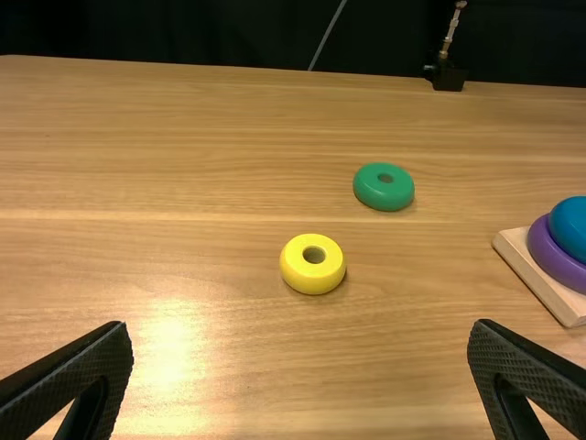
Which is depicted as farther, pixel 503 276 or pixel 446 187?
pixel 446 187

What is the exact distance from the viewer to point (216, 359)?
216mm

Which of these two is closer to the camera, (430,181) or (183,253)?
(183,253)

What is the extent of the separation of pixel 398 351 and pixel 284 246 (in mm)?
116

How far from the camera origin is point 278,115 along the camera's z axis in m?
0.457

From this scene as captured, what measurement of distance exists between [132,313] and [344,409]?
14.7cm

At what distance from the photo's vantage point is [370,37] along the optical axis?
58.5 centimetres

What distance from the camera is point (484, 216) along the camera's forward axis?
0.337 meters

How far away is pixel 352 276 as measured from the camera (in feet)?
0.893

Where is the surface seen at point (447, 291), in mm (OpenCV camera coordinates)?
(114, 55, 268)

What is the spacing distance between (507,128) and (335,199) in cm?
30.5

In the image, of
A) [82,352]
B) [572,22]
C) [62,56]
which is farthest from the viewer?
[572,22]

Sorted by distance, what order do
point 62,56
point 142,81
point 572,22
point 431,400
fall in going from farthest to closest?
1. point 572,22
2. point 62,56
3. point 142,81
4. point 431,400

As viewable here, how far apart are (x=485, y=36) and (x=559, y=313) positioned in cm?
60.0

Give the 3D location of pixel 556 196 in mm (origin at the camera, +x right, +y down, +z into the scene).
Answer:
(273, -23, 372)

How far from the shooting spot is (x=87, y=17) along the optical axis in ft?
1.797

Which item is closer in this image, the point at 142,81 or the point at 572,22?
the point at 142,81

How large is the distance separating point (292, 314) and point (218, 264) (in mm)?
70

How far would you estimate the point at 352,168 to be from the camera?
1.247ft

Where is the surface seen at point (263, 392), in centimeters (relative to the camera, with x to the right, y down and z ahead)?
(-1.9, 10.0, 20.4)

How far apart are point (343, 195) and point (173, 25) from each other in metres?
0.428

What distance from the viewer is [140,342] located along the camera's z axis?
0.722ft

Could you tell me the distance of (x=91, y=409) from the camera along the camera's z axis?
66mm
